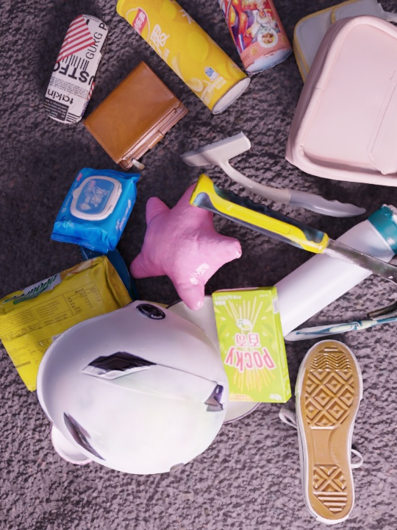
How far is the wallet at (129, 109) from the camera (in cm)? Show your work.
Opposite edges: (105, 152), (169, 89)
Real span ≈ 13.3 cm
Span in pixels = √((169 − 105)² + (152 − 89)²) = 90 px
Focal length ≈ 670 px
Depth = focal length × real span / span in pixels = 670 × 13.3 / 90 = 99.0 cm
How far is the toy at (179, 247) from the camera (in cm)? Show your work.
Opposite edges: (194, 185), (130, 269)
Real span ≈ 14.9 cm
Span in pixels = √((194 − 130)² + (269 − 185)²) = 106 px
Depth = focal length × real span / span in pixels = 670 × 14.9 / 106 = 94.2 cm
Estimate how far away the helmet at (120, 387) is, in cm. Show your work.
Opposite edges: (36, 390), (228, 390)
Real span ≈ 24.9 cm
Span in pixels = 228 − 36 = 192 px
Depth = focal length × real span / span in pixels = 670 × 24.9 / 192 = 86.9 cm
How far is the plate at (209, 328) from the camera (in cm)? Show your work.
Opposite edges: (181, 301), (239, 419)
Real span ≈ 19.2 cm
Span in pixels = √((239 − 181)² + (419 − 301)²) = 131 px
Depth = focal length × real span / span in pixels = 670 × 19.2 / 131 = 98.2 cm
